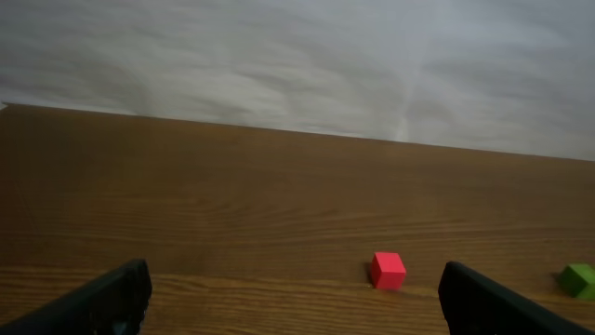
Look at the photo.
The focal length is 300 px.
Question: Where does the green cube near (577,275) sit laterally compared with the fingertips? [millimetres]
Answer: 307 mm right

Question: Approach-axis distance from fingertips to the red cube near (387,271), please. [millimetres]
Answer: 159 mm

Question: How far forward must the end effector still travel before its fingertips come level with the green cube near (577,275)? [millimetres]
Answer: 194 mm

Question: Work out how far left or right the red cube near (387,271) is from the claw. [millimetres]
Answer: 87 mm right

